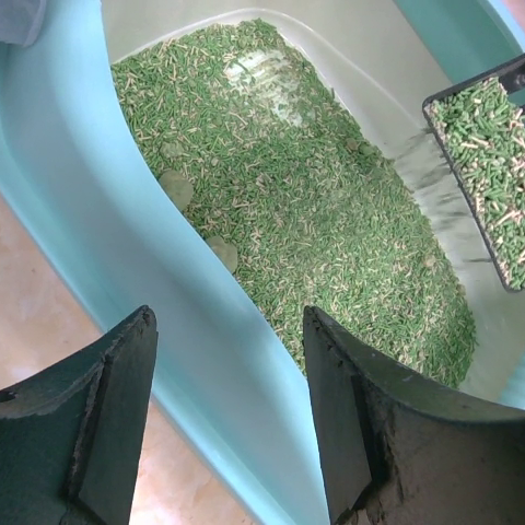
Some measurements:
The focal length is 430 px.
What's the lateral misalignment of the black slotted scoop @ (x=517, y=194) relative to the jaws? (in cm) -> Right by 13.1 cm.
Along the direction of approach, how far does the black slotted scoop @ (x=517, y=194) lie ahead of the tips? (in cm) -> 6.9 cm.
